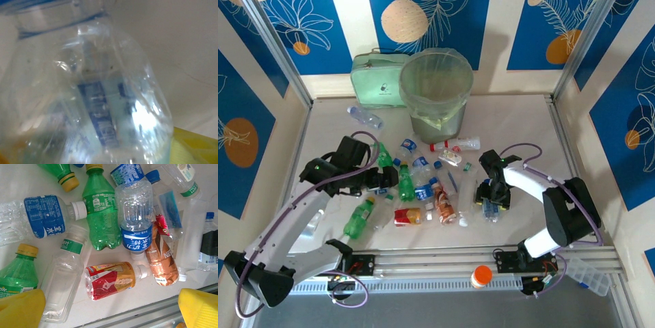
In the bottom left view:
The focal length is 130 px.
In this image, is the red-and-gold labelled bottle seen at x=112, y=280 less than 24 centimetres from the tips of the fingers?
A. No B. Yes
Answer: B
